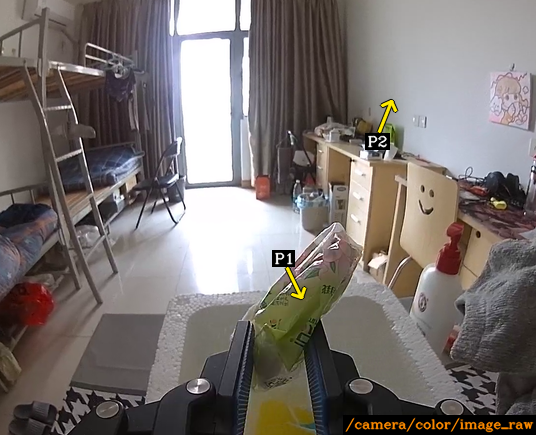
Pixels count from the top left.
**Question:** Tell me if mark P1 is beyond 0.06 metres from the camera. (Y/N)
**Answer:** Y

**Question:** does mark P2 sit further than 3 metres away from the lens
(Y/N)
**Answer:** N

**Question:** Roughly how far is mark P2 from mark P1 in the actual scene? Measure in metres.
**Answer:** approx 2.783 metres

